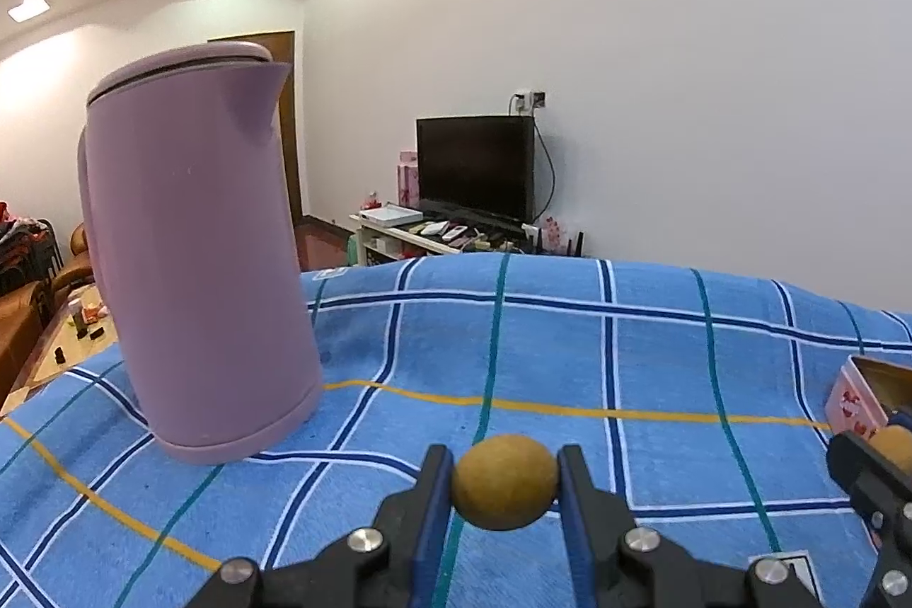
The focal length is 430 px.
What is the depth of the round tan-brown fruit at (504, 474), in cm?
11.2
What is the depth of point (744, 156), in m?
1.092
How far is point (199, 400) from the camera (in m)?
0.197
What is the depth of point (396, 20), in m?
2.049
